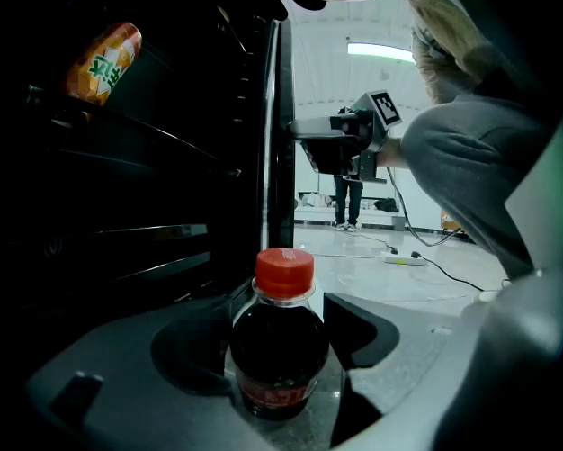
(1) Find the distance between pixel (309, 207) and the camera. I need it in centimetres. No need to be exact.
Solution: 296
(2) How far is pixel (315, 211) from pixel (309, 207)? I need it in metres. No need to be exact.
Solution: 0.16
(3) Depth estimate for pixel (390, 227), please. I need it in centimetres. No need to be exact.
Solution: 248
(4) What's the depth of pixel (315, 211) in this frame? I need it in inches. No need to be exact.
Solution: 115
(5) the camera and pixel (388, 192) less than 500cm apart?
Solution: yep
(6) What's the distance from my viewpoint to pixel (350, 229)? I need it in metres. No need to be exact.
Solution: 1.86
